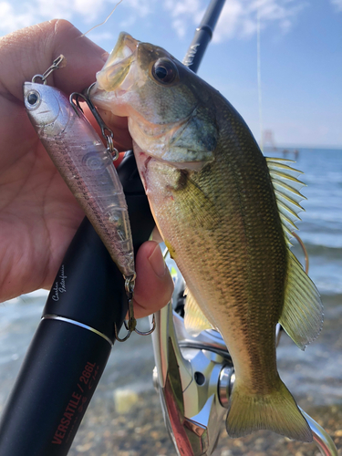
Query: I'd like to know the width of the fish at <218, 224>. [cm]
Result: Probably around 4.9 cm.
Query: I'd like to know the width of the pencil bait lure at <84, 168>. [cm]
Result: Probably around 1.8 cm.
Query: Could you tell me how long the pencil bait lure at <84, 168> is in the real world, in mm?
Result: 86 mm, roughly.
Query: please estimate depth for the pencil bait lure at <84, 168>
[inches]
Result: Estimated at 4.9 in.
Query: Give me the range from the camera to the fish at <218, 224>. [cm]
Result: The depth is 13.9 cm.
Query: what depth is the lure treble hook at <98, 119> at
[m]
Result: 0.132 m from the camera.
